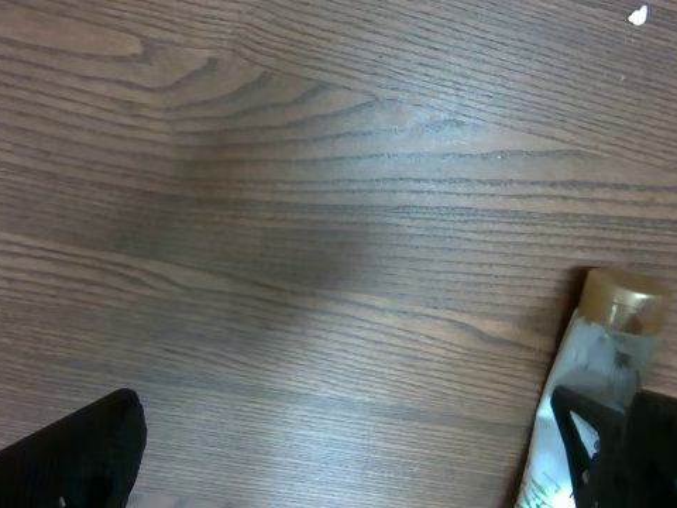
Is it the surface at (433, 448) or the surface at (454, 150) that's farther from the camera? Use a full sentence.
Of the surface at (433, 448) and the surface at (454, 150), the camera is farther from the surface at (433, 448).
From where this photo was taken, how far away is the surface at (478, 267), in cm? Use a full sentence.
From where the picture was taken, the surface at (478, 267) is about 29.2 centimetres away.
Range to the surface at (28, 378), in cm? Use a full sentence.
The surface at (28, 378) sits 29.8 centimetres from the camera.
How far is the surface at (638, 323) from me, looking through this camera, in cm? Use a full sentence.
The distance between the lens and the surface at (638, 323) is 26.5 centimetres.
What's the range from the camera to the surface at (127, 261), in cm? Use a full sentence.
Measured from the camera, the surface at (127, 261) is 28.4 centimetres away.
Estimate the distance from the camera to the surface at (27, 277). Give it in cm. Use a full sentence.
The distance from the camera to the surface at (27, 277) is 28.5 centimetres.
